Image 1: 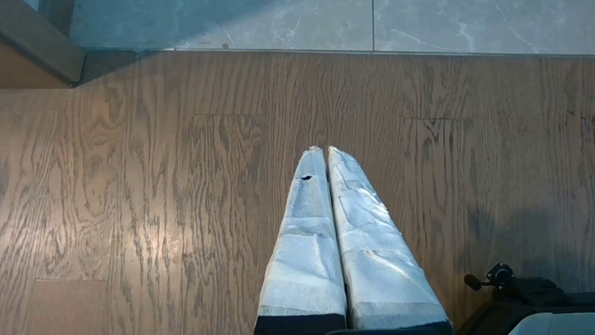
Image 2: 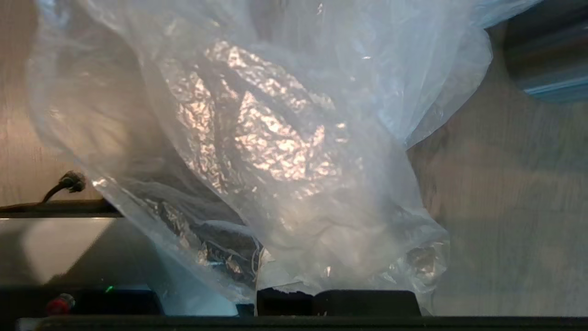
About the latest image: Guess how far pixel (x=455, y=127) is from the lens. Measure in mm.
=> 585
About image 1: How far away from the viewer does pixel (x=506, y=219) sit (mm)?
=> 638
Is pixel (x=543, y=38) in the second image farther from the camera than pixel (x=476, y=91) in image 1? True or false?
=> false
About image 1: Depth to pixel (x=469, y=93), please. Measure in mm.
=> 685
